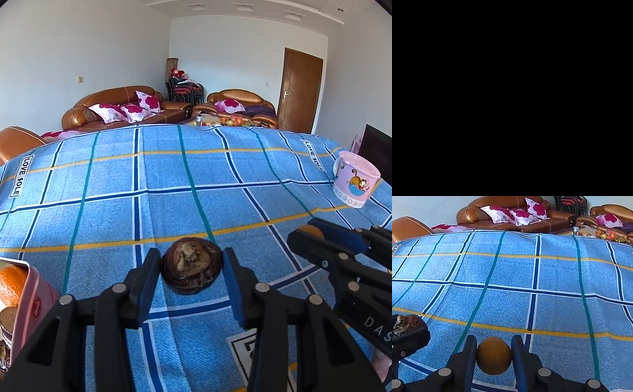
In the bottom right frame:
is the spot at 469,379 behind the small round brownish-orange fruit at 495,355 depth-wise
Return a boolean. false
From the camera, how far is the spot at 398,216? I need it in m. 1.664 m
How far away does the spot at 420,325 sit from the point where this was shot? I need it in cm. 13.7 cm
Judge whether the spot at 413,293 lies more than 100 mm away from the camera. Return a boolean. true
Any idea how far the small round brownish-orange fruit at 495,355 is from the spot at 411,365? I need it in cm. 11.8 cm
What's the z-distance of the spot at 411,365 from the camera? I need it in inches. 5.9 in
